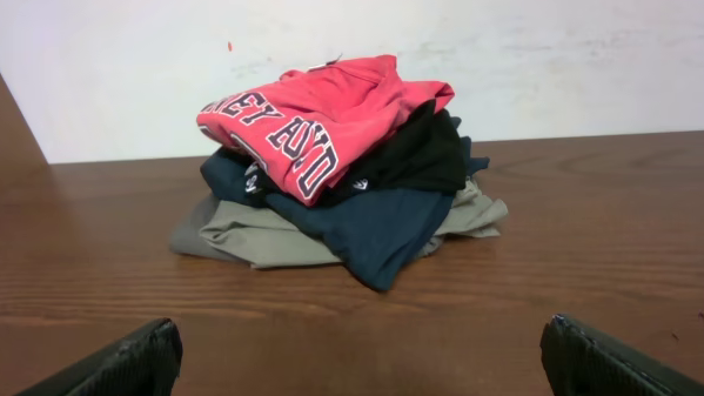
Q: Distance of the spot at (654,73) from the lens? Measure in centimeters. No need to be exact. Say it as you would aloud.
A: Fifty-five centimetres.
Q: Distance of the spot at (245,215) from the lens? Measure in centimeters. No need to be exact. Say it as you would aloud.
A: Thirty-seven centimetres.
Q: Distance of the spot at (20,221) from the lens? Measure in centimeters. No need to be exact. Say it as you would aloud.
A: Fifty centimetres.
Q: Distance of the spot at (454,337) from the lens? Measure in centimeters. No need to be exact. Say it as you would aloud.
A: Twenty-nine centimetres.
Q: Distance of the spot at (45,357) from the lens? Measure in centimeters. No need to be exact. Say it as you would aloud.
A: Thirty centimetres.
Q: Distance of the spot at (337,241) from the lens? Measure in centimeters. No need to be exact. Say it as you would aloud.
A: Thirty-three centimetres.
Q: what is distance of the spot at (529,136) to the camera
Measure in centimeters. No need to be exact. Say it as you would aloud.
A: Sixty centimetres.
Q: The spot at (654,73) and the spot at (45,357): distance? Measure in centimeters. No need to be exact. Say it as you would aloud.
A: Seventy-nine centimetres.
